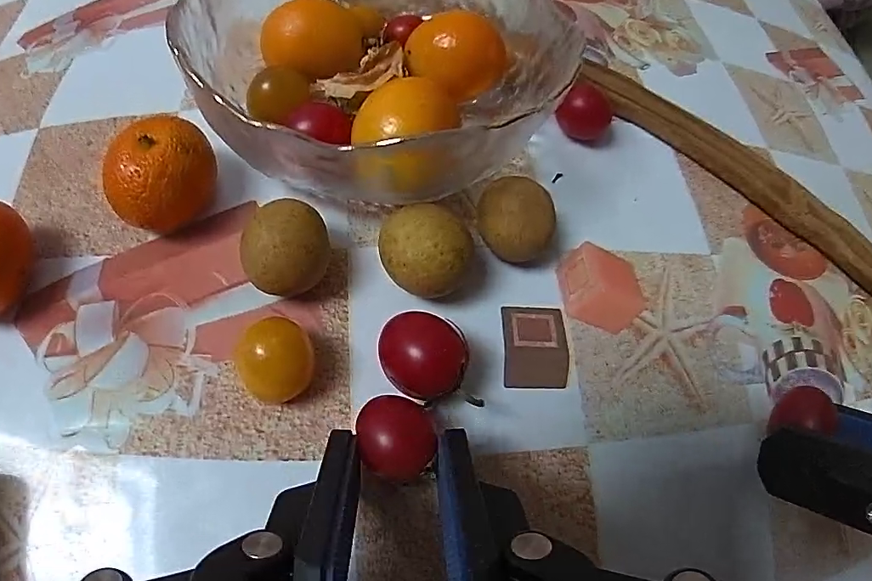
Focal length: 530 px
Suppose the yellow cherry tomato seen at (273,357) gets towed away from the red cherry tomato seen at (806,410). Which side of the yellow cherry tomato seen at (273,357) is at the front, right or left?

left

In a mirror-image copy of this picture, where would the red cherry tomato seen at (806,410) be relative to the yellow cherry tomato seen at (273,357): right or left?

left

